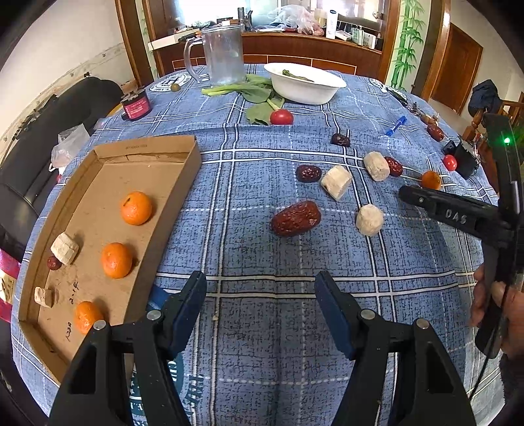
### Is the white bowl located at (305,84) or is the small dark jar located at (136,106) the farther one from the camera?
small dark jar

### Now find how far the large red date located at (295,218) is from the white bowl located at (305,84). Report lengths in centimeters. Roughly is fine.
23

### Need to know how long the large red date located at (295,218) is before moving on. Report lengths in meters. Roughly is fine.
0.04

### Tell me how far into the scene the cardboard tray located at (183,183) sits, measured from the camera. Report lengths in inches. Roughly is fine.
7

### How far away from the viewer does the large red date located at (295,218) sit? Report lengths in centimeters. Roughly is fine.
17

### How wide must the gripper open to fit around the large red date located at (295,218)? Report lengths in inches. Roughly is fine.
1

